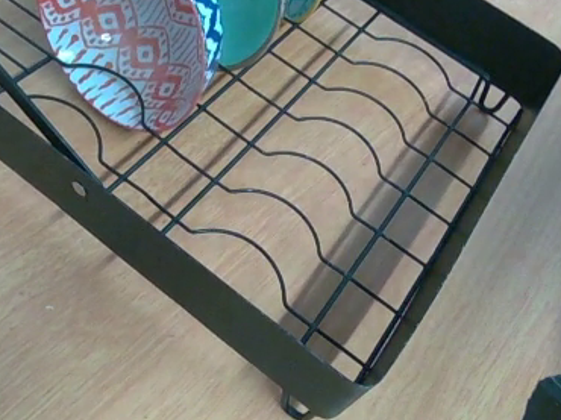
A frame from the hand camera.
Vertical direction in the photo, the red-patterned bowl @ (120, 15) to the rack @ (393, 103): down.
To place the rack @ (393, 103) at the red-patterned bowl @ (120, 15), the robot would have to move it horizontally to the left in the image.
